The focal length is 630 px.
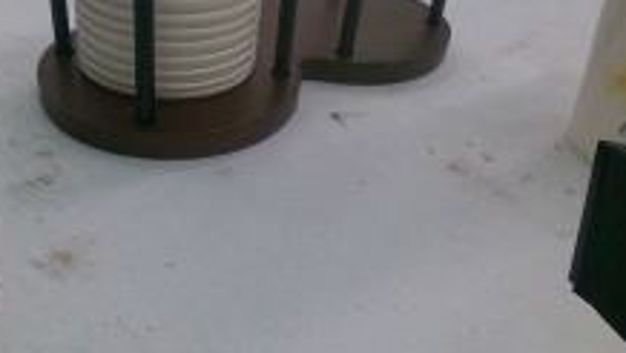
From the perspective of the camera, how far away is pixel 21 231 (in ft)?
0.583

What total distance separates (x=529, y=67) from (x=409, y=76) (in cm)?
6.9

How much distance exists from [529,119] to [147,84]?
0.528ft

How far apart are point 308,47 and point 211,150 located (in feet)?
0.283

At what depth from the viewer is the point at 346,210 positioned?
0.208 meters

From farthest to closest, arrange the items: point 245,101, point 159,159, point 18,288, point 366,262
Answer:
1. point 245,101
2. point 159,159
3. point 366,262
4. point 18,288

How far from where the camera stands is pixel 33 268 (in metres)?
0.166

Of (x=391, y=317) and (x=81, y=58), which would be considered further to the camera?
(x=81, y=58)

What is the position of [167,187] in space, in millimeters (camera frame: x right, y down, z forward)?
(-49, 4, 204)

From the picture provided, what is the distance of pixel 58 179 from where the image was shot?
0.199 metres

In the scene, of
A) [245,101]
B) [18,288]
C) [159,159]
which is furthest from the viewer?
[245,101]

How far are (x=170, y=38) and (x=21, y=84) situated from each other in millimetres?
81

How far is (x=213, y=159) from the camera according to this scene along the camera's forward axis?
0.220 metres

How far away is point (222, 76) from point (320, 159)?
0.161ft

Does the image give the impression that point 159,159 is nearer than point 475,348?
No

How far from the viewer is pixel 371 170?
22.8cm

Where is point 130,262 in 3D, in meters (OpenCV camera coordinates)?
(-0.052, 0.025, 0.174)

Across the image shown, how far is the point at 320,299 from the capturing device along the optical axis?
0.573 feet

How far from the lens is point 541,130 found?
10.56 inches

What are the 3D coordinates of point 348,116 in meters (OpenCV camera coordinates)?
(0.014, -0.025, 0.257)

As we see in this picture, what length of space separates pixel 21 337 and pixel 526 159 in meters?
0.187

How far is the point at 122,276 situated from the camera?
170 millimetres

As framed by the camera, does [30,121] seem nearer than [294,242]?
No
